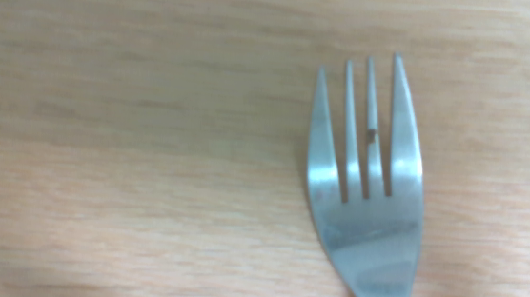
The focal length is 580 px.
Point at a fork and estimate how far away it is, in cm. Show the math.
Pixel: (370, 237)
Edges: (316, 226), (422, 222)
Apparent span = sqrt((422 - 316)^2 + (226 - 222)^2) = 106 px
Physical span ≈ 2.6 cm
Distance = focal length * physical span / apparent span = 580 * 2.6 / 106 = 14.2 cm
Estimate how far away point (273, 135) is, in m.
0.15
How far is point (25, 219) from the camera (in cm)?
15.0
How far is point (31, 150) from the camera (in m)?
0.15
